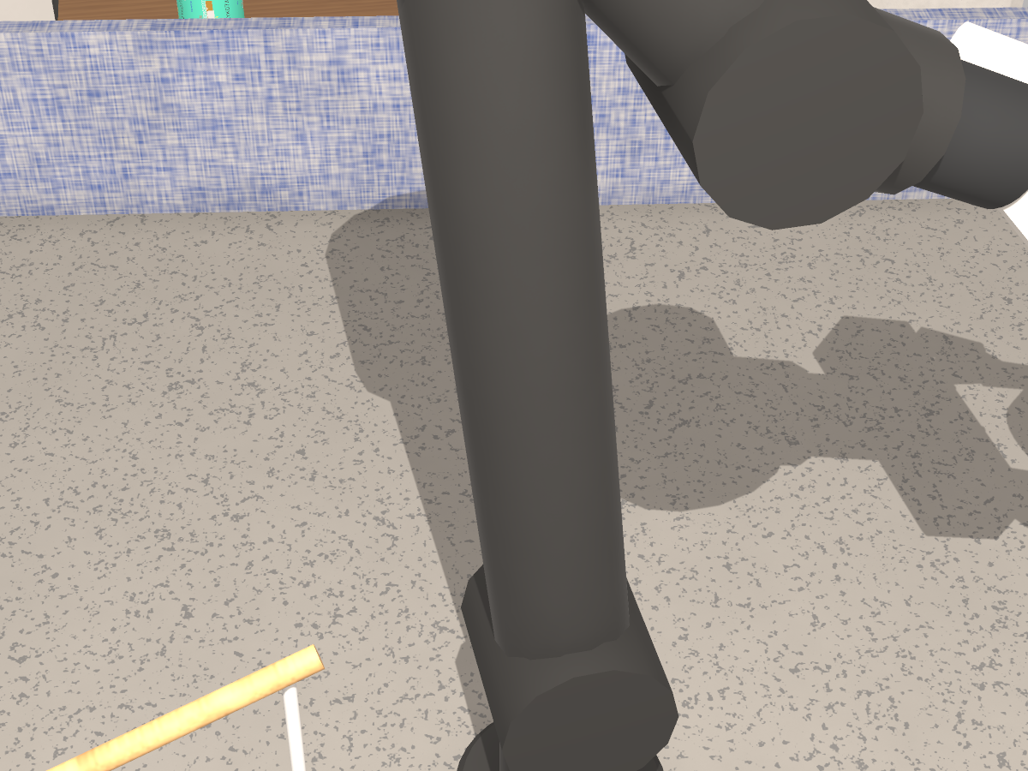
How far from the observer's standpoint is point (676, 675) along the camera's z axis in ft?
3.255

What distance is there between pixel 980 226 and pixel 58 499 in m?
0.772

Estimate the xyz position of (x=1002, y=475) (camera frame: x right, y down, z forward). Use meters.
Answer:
(0.336, 0.061, 1.135)

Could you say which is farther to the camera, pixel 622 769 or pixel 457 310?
pixel 622 769

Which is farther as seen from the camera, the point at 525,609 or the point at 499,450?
the point at 525,609

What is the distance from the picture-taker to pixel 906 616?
1031 mm

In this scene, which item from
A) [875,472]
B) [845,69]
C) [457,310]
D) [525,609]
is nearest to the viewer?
[845,69]

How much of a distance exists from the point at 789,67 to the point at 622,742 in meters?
0.366

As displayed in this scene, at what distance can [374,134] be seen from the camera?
1.341 metres

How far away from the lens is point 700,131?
0.582 meters

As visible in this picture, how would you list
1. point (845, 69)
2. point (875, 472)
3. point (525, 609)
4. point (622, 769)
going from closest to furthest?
1. point (845, 69)
2. point (525, 609)
3. point (622, 769)
4. point (875, 472)

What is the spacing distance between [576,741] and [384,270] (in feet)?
1.977

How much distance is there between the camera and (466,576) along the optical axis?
3.460ft

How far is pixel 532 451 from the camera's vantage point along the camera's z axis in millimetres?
689

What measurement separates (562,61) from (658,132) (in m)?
0.783

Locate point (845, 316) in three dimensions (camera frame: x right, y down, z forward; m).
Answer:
(0.256, -0.053, 1.275)

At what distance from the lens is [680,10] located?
1.870 feet

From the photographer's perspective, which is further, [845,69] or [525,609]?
[525,609]

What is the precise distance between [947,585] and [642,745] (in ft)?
1.081

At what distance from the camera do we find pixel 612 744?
0.800 metres

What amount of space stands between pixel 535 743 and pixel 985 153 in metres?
0.343

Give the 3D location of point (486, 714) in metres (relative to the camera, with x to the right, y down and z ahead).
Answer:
(-0.016, 0.192, 0.968)

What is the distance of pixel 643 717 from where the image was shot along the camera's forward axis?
2.600 feet
